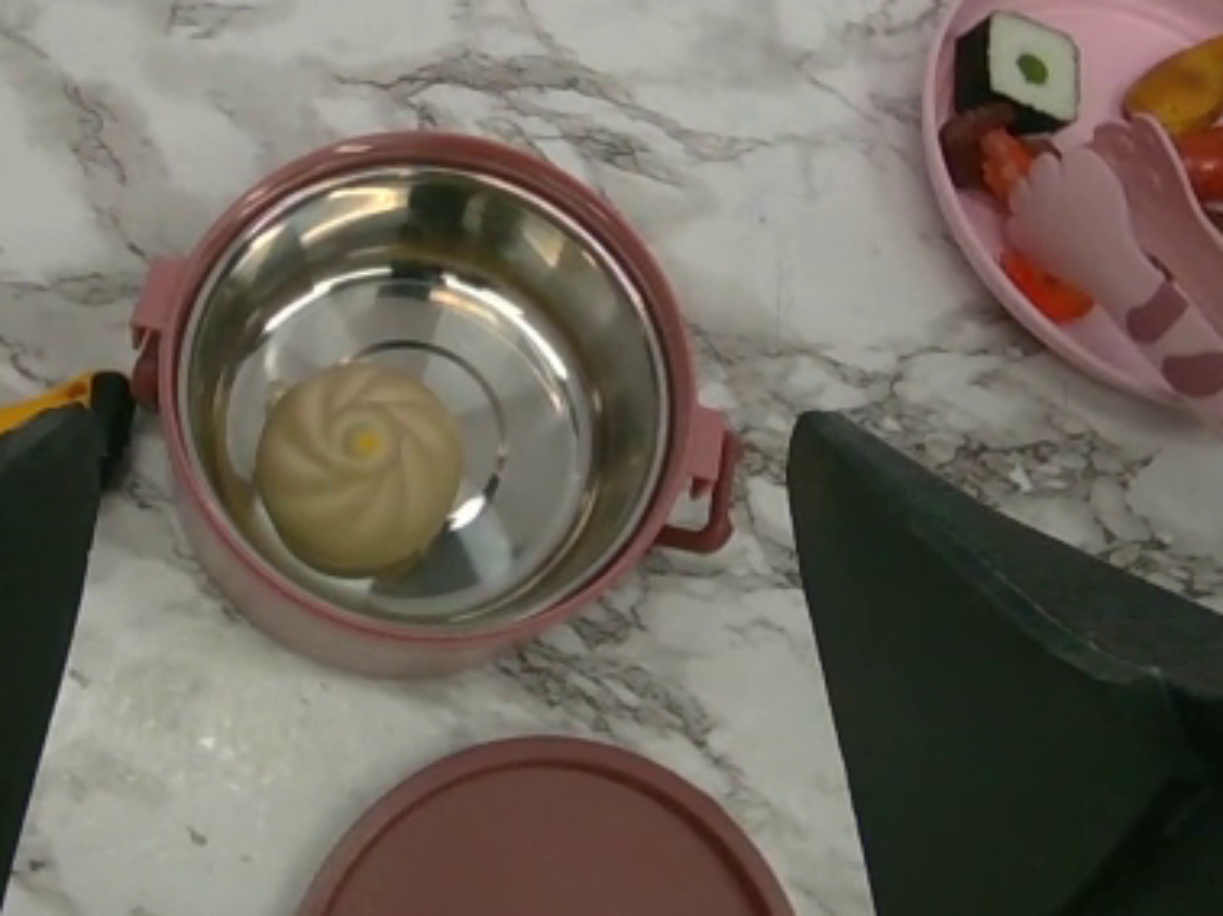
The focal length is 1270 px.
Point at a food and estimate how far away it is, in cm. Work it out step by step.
Position in the image: (1017, 63)
Opposite edges: (956, 74), (1079, 74)
Apparent size = 1079 - 956 = 123 px
True size ≈ 4.9 cm
Depth = focal length * true size / apparent size = 1270 * 4.9 / 123 = 50.6 cm
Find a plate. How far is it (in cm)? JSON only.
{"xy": [1130, 8], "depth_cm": 52.3}
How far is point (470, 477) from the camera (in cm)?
39.3
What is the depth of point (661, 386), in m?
0.359
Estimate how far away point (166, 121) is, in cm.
42.7
